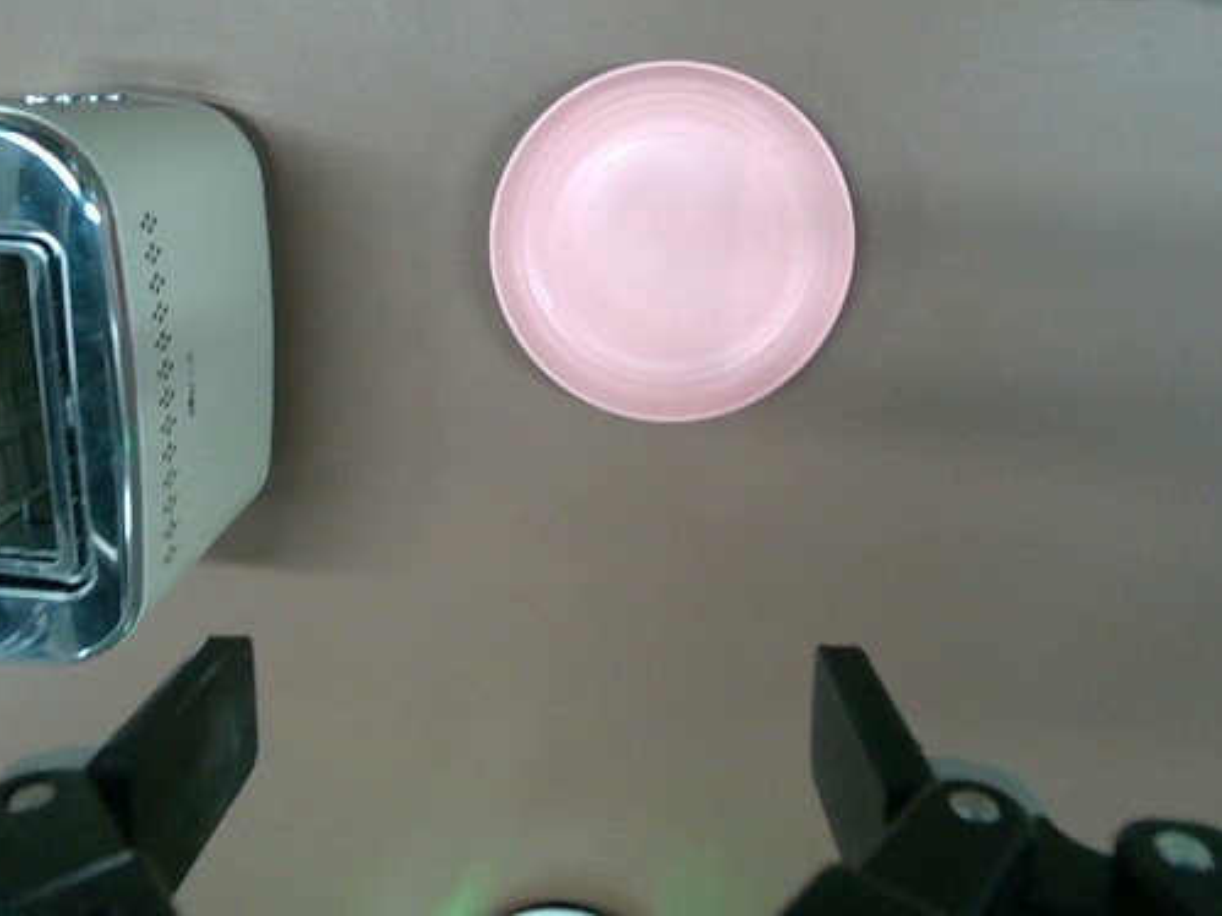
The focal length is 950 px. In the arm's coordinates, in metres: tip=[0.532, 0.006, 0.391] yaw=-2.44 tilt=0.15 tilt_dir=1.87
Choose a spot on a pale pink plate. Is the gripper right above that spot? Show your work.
Pale pink plate: at (672, 238)
Where the gripper would land: (617, 292)
Error right in the image ~ 0.031 m
Error up in the image ~ 0.030 m
Image right, in the arm's axes = (cos(yaw), sin(yaw)) = (cos(-2.44), sin(-2.44)) = (-0.764, -0.645)
Image up, in the arm's axes = (-sin(yaw), cos(yaw)) = (0.645, -0.764)
Move = error right * image right + error up * image up = 0.031 * (-0.764, -0.645) + 0.030 * (0.645, -0.764) = (-0.004, -0.043) m
New position = tip + move = (0.532, 0.006) + (-0.004, -0.043) = (0.528, -0.037) m
Length of the move = sqrt((-0.004)**2 + (-0.043)**2) = 0.043 m
Lined up (within 0.02 m)? 0.043 >= 0.02, so no
